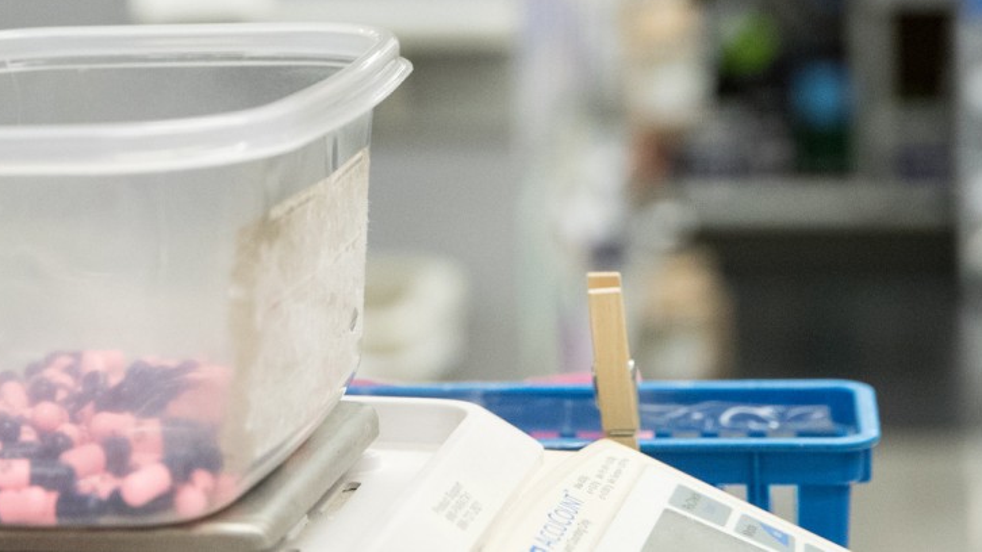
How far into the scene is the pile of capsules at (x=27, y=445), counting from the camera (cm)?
65.9cm

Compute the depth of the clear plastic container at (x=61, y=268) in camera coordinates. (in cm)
66.1cm

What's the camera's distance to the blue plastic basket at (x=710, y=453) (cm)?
78.7cm

